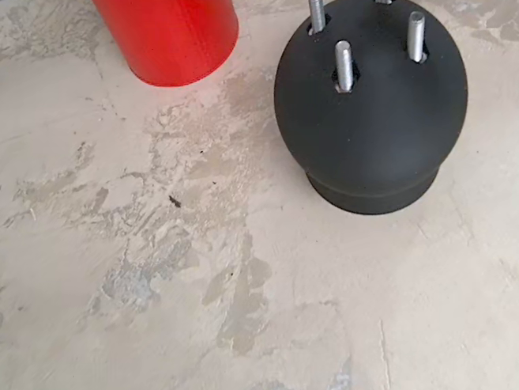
Suppose a camera move to centre the black dome is too large. Which side of centre will the black dome end up on, left or right?

left

Which way should the gripper drift, right or left, to steer clear of the black dome?

left

